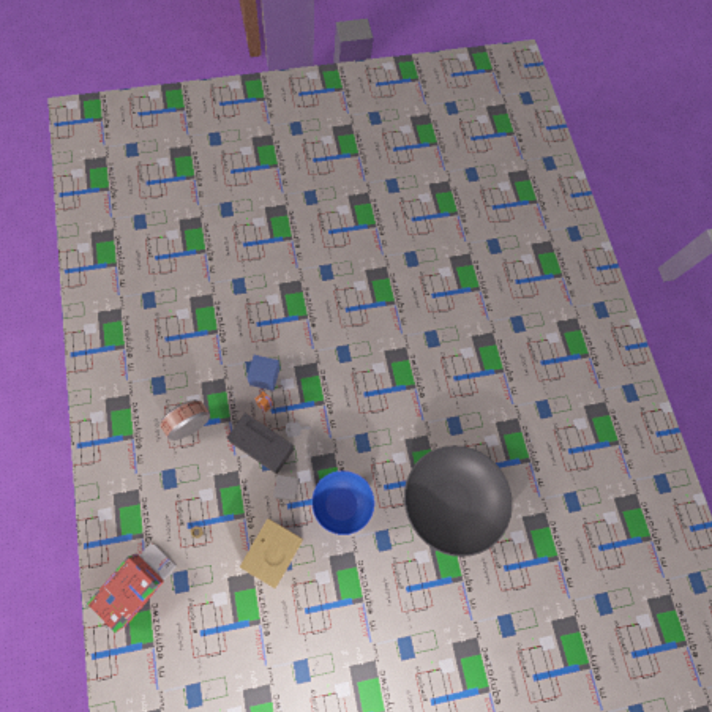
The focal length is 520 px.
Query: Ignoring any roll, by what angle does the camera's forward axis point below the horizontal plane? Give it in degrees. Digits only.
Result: 70
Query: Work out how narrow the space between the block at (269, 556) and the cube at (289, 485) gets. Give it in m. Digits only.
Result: 0.039
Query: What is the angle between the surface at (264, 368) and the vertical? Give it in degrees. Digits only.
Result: 90
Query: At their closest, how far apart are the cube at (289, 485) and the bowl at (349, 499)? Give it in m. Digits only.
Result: 0.031
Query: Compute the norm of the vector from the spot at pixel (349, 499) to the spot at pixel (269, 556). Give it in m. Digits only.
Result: 0.177
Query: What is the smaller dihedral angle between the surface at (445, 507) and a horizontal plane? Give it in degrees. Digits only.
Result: 0
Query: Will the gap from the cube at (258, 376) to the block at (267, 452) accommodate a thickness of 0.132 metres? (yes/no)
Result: No
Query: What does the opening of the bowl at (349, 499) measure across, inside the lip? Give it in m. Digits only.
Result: 0.107
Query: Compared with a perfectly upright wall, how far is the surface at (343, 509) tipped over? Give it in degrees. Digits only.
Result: 90
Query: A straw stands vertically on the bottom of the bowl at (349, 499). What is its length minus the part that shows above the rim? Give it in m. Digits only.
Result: 0.051
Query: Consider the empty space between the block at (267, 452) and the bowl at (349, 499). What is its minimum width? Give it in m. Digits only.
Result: 0.075
